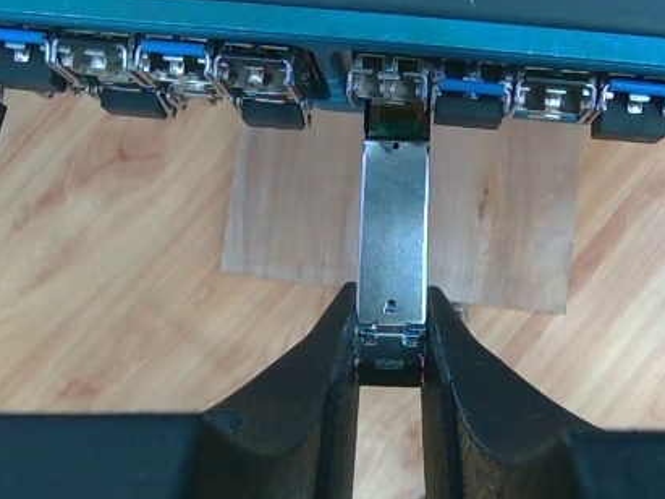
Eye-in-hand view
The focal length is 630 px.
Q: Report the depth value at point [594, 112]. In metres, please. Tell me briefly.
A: Seen from the camera, point [594, 112] lies at a depth of 0.10 m.
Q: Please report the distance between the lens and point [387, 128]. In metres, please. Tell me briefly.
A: From where the picture was taken, point [387, 128] is about 0.12 m away.
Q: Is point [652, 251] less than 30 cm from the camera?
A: No.
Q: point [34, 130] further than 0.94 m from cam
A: No.
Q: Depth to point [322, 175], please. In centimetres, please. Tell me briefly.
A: Measured from the camera, point [322, 175] is 41 cm away.
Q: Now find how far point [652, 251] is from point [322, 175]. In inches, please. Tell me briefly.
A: The real-world distance between point [322, 175] and point [652, 251] is approximately 9 in.
